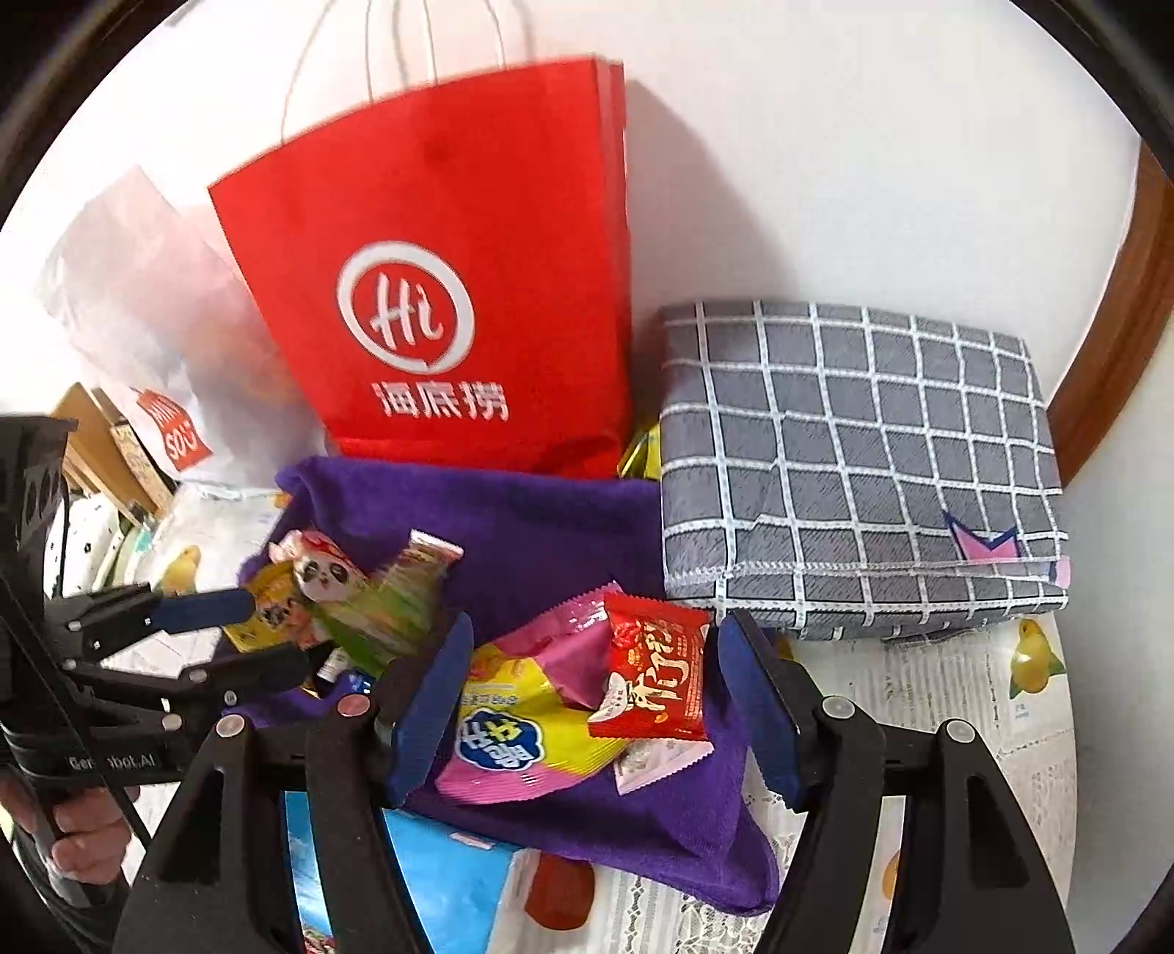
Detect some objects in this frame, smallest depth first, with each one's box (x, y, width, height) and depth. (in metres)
yellow snack packet: [436, 645, 193, 159], 0.162 m
pink yellow snack bag: [436, 583, 192, 221], 0.171 m
red snack packet: [588, 593, 121, 147], 0.172 m
red paper bag: [210, 58, 420, 419], 0.188 m
green snack packet: [314, 530, 149, 147], 0.237 m
gray checkered cloth: [660, 302, 408, 336], 0.248 m
purple cloth: [247, 458, 532, 456], 0.290 m
yellow snack packet: [617, 423, 44, 58], 0.294 m

